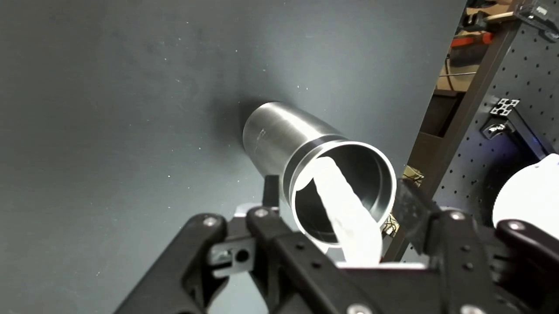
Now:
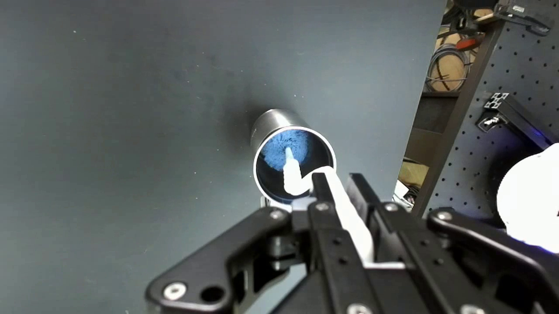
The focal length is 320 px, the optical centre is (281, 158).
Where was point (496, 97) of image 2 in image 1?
[504, 103]
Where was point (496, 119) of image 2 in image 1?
[502, 127]
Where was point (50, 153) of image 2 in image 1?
out of view
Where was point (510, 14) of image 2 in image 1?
[531, 15]
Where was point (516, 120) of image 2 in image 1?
[521, 129]
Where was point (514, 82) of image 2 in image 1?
[520, 88]
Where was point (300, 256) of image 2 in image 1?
on the gripper
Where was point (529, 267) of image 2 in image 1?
on the gripper
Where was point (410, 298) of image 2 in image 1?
on the gripper
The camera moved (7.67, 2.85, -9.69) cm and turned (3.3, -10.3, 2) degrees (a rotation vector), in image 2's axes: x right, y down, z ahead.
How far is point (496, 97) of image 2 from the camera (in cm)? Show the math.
In image 1: (504, 103)
Lens distortion: small
With the camera's turn undone = (504, 103) rotated by (-3.3, 10.3, -2) degrees = (598, 105)
Parallax in x = 598 − 496 = 102 px
Pixels from centre = 598 − 281 = 317 px
Depth = (focal length × move right − pixels from centre × move ahead) / parallax = (320 × 7.67 − 317 × (-9.69)) / 102 = (2454.4 − (-3071.73)) / 102 = 5526.13 / 102 = 54.2 cm
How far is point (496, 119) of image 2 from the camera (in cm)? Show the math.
In image 1: (502, 127)
Lens distortion: small
With the camera's turn undone = (502, 127) rotated by (-3.3, 10.3, -2) degrees = (597, 132)
Parallax in x = 597 − 496 = 101 px
Pixels from centre = 597 − 281 = 316 px
Depth = (focal length × move right − pixels from centre × move ahead) / parallax = (320 × 7.67 − 316 × (-9.69)) / 101 = (2454.4 − (-3062.04)) / 101 = 5516.44 / 101 = 54.6 cm
